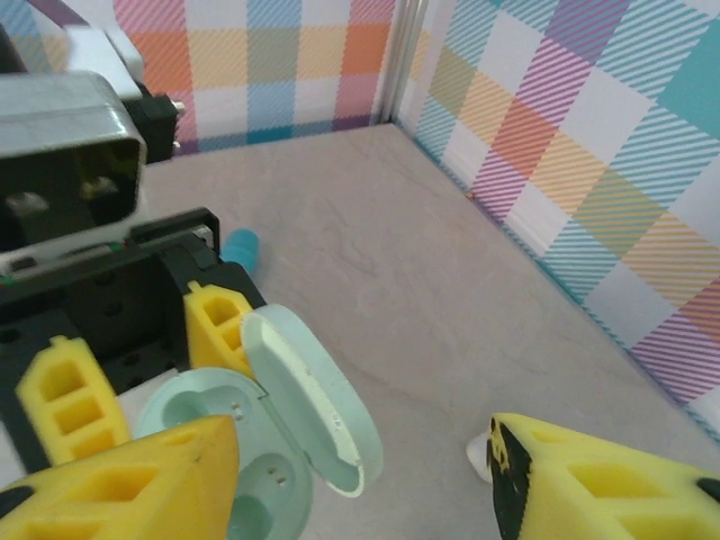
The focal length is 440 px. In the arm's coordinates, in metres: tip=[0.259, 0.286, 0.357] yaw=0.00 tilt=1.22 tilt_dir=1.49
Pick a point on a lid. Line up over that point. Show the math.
Lid: pixel (343, 466)
Spot straight below the gripper: (350, 459)
Error right in the image ≈ 0.004 m
Error up in the image ≈ 0.011 m
Image right, in the arm's axes = (cos(yaw), sin(yaw)) = (cos(0.00), sin(0.00)) = (1.000, 0.000)
Image up, in the arm's axes = (-sin(yaw), cos(yaw)) = (0.000, 1.000)
Move = error right · image right + error up · image up = 0.004 · (1.000, 0.000) + 0.011 · (0.000, 1.000) = (0.004, 0.011) m
Goal = tip + move = (0.259, 0.286) + (0.004, 0.011) = (0.263, 0.297) m
Length of the move = √(0.004² + 0.011²) = 0.012 m
Already lined up (within 0.02 m)? 0.012 < 0.02, so yes
